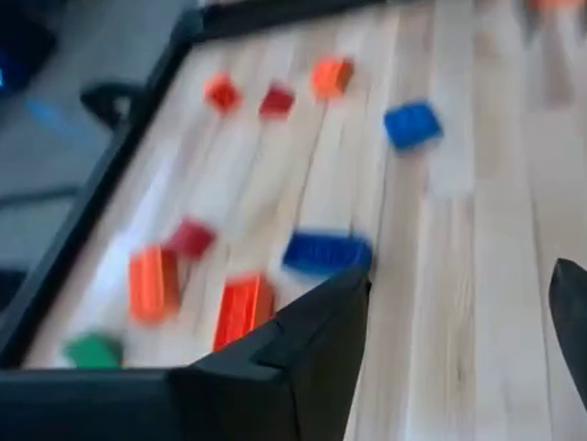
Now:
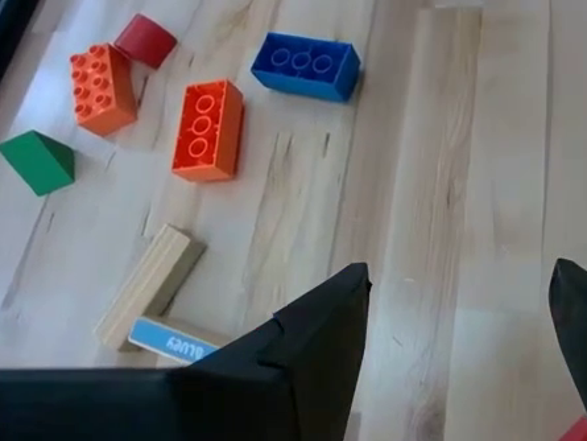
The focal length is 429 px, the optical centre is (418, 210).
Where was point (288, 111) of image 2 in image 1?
hidden
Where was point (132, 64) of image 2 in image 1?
[178, 258]
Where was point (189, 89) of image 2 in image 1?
[227, 282]
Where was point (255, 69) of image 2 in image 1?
[283, 262]
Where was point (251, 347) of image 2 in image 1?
on the gripper
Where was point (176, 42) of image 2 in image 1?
[216, 237]
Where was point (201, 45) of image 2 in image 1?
[237, 237]
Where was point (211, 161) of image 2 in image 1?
hidden
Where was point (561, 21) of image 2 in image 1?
[541, 201]
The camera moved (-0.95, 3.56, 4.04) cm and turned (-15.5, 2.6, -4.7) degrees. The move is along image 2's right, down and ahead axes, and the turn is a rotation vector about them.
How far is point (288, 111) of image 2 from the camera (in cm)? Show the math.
Match in image 1: hidden, so can't triangulate
Depth by eye: about 29.3 cm
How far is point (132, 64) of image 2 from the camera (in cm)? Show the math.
Match in image 1: (178, 258)
Lens distortion: small
Without the rotation = (178, 258) rotated by (15.5, -2.6, 4.7) degrees = (150, 119)
Shift in y = 119 - 64 = 55 px
Pixels from centre = 119 - 210 = -91 px
Depth = (focal length * move down - pixels from centre * move ahead) / shift = (429 * 3.56 - (-91) * 4.04) / 55 = (1527.24 - (-367.64)) / 55 = 1894.88 / 55 = 34.5 cm
